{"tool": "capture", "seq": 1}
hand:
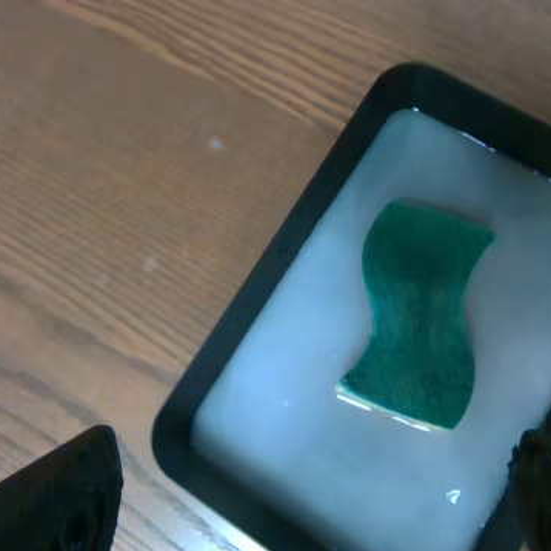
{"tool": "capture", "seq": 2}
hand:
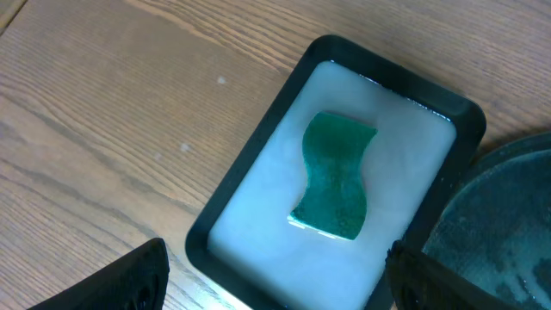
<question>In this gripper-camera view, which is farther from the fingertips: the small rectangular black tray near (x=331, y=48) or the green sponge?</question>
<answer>the small rectangular black tray</answer>
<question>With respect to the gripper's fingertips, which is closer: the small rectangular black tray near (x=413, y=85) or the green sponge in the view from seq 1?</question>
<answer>the green sponge</answer>
